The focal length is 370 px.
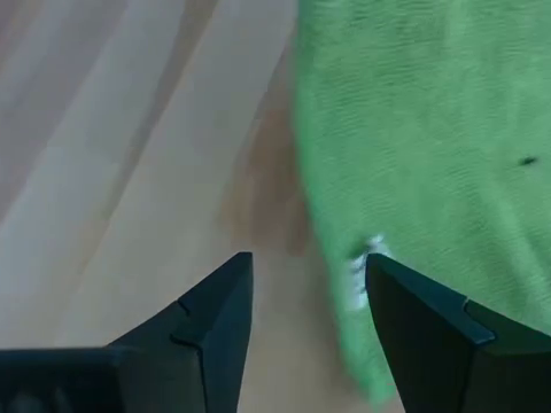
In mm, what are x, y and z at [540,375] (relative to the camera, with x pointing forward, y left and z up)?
(47, -34, -22)

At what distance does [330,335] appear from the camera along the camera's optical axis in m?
0.149

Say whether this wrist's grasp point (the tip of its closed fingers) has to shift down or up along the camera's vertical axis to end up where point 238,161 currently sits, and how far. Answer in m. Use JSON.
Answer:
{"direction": "up", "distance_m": 0.039}

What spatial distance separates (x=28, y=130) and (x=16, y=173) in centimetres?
2.3

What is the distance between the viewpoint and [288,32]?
0.193 m

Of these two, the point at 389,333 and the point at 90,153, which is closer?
the point at 389,333

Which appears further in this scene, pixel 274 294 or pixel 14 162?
pixel 14 162

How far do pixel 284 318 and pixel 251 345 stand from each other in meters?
0.017

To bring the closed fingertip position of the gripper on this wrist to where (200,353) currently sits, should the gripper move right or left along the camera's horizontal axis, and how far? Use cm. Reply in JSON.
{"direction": "left", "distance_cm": 2.4}

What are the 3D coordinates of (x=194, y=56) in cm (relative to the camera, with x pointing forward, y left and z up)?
(19.1, 4.1, 7.7)

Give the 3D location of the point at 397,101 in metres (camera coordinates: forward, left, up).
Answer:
(0.165, -0.055, 0.047)

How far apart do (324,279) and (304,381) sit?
0.040m

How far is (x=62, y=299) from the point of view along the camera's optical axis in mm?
158

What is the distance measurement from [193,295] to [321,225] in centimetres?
8.9

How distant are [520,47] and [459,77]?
0.038 m

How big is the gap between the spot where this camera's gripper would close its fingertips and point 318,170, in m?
0.063

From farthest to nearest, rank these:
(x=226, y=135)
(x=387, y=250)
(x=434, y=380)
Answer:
(x=226, y=135) → (x=387, y=250) → (x=434, y=380)

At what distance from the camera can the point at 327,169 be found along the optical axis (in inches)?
6.38

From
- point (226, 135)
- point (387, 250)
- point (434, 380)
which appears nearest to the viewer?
point (434, 380)

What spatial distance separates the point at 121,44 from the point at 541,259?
0.223 m

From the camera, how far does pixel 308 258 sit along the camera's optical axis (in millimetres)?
158

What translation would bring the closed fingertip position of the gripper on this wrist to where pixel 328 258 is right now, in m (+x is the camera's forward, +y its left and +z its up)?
(0.046, -0.009, -0.004)

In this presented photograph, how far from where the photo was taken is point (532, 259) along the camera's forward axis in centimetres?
15.0

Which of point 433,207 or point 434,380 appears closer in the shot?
point 434,380

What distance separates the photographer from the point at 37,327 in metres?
0.155

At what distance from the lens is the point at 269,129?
0.177 meters

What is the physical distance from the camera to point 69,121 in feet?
0.601
